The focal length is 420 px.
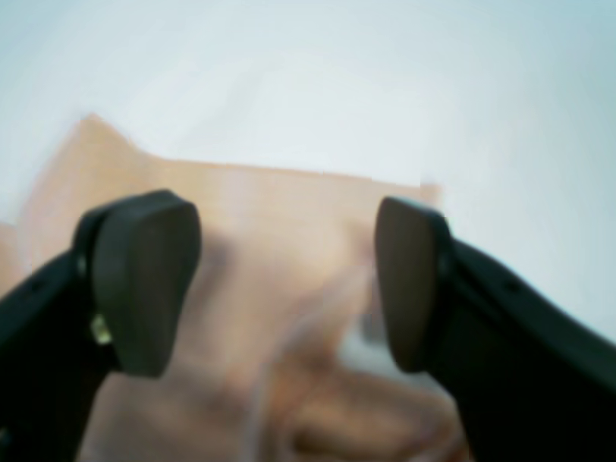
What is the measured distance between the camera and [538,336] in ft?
0.207

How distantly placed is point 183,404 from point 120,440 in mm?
30

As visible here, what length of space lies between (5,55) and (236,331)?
19.1cm

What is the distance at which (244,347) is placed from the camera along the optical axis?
166 millimetres

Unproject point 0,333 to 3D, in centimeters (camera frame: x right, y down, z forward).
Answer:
(-4.7, 1.6, 6.0)

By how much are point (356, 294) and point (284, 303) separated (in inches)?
1.16

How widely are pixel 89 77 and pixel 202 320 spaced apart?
13.5 centimetres

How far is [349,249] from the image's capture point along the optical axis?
0.565 ft

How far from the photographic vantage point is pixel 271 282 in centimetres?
17.3

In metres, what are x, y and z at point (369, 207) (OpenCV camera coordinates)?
(0.025, -0.009, 0.175)

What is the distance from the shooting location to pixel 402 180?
7.01 inches

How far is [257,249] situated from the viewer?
0.176m

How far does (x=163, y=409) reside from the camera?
16.2 centimetres

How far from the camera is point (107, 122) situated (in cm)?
19.6

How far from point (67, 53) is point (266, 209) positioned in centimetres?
13.5

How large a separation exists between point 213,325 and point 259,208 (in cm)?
5.3

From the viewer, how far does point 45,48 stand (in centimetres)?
20.8

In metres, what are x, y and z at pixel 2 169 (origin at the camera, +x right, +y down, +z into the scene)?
(-0.151, -0.030, 0.195)
